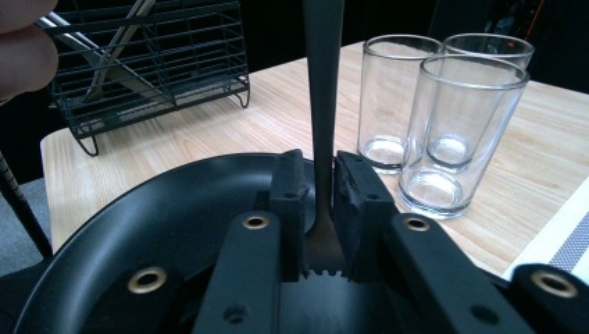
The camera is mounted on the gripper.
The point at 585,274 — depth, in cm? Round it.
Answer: 19 cm
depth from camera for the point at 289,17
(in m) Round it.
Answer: 1.25 m
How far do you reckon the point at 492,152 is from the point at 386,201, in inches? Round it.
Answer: 7 in
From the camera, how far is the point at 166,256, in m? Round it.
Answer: 0.20 m
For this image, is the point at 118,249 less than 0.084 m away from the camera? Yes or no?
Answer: no
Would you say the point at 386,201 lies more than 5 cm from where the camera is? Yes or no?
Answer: yes
